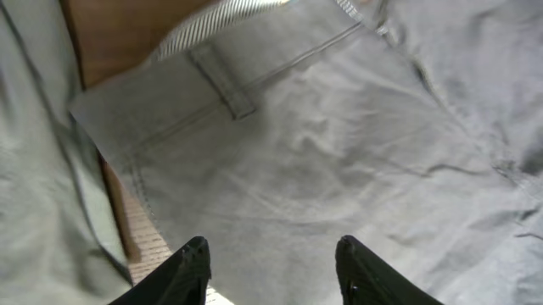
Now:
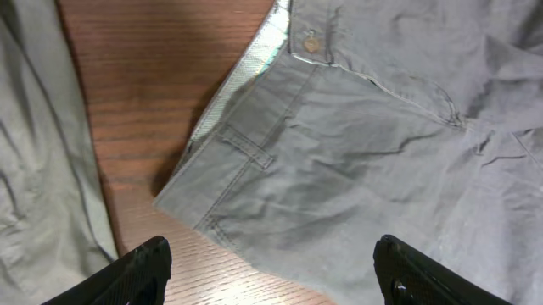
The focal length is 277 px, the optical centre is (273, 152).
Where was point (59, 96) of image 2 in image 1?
[39, 44]
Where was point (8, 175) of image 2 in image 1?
out of view
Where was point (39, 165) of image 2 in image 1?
[14, 142]
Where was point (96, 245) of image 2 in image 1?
[98, 246]
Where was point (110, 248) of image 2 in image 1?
[117, 249]
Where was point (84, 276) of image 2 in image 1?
[82, 290]
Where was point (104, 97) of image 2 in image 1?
[104, 50]
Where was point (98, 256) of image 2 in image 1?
[101, 261]
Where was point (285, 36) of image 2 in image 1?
out of view
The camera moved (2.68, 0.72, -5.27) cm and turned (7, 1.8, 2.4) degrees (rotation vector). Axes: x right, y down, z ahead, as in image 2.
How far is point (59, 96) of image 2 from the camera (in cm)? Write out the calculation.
Match in image 1: (39, 44)
Lens distortion: small
With the camera's turn undone = (39, 44) rotated by (-7, -1.8, -2.4) degrees = (29, 89)
Shift in x = 29 − 59 = -30 px
Pixels from centre = 29 − 273 = -244 px
Depth = (focal length × move right − pixels from centre × move ahead) / shift = (277 × 2.68 − (-244) × (-5.27)) / (-30) = (742.36 − 1285.88) / (-30) = -543.52 / (-30) = 18.1 cm
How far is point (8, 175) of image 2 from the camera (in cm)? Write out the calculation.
Match in image 1: out of view, so can't triangulate
Depth ≈ 16.2 cm
